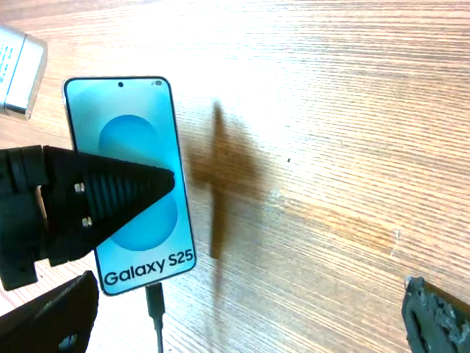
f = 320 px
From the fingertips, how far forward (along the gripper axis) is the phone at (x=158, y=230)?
11.0 cm

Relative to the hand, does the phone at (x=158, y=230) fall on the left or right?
Left

